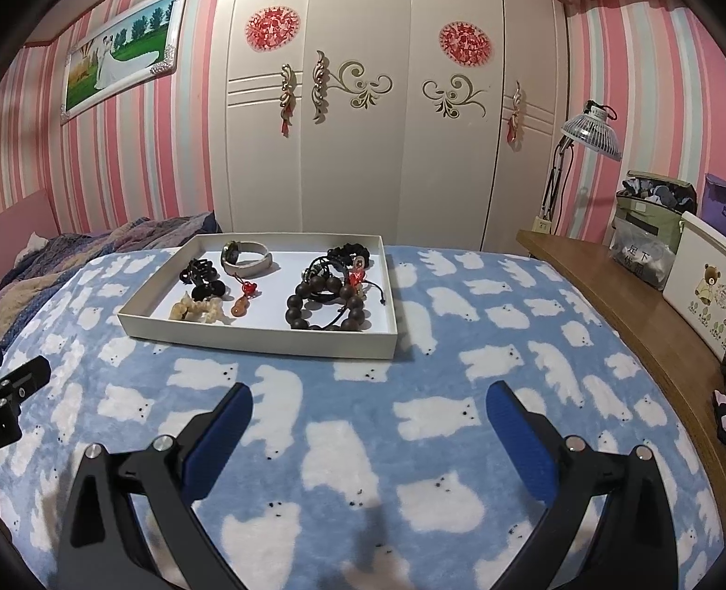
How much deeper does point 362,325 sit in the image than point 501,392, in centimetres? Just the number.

22.3

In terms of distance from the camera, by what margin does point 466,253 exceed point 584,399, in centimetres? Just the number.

28.3

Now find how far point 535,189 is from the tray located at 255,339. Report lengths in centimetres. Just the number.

133.6

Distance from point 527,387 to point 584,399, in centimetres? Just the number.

7.6

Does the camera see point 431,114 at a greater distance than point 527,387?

yes

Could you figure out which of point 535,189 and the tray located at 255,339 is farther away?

point 535,189

